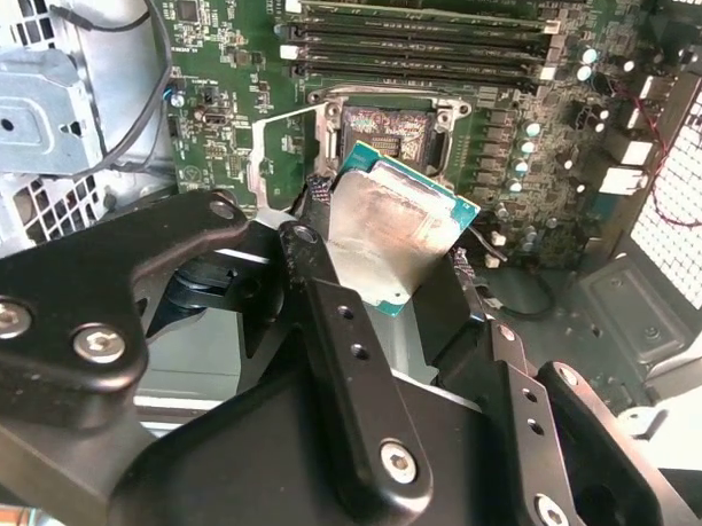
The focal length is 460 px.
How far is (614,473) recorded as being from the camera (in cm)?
8.9

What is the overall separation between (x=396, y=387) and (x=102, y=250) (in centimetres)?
5.4

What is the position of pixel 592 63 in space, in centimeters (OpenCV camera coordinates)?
(14.5, -12.0, 27.0)

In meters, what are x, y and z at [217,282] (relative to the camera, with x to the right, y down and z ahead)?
(-0.030, 0.004, 0.104)

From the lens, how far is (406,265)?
151 millimetres

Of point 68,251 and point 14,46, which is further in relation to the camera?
point 14,46

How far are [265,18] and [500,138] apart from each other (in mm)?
161

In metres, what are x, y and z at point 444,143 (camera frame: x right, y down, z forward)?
(0.061, -0.078, 0.297)

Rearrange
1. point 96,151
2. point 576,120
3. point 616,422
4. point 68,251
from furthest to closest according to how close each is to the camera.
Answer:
point 576,120, point 96,151, point 616,422, point 68,251

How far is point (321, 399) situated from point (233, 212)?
52 millimetres

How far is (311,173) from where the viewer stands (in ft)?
1.034

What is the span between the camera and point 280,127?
29.7 centimetres

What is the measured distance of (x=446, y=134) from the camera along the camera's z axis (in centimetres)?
29.5

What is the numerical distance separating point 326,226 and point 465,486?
0.086 metres

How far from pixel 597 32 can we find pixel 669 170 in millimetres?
90

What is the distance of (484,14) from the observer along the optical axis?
0.254 m

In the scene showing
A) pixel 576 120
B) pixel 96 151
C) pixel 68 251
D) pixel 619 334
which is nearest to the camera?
pixel 68 251

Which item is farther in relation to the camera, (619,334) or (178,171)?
(178,171)

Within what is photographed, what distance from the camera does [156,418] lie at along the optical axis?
235 mm

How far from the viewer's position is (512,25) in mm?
254

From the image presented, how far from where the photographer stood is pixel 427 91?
0.281 m

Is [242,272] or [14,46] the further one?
[14,46]

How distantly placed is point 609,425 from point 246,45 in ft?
0.871
